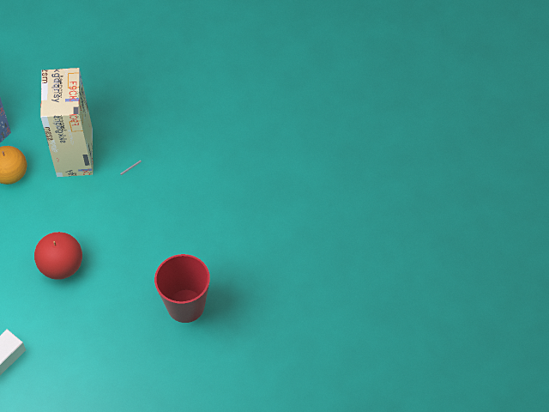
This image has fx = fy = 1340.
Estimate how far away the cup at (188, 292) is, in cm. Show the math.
Real size ≈ 10.2 cm
Edges: (170, 256), (200, 315)
Size in pixels = √((200 − 170)² + (315 − 256)²) = 66 px
Depth = focal length × real size / size in pixels = 1340 × 10.2 / 66 = 207.1 cm
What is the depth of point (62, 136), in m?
2.05
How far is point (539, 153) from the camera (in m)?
2.17
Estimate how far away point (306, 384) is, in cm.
196.8
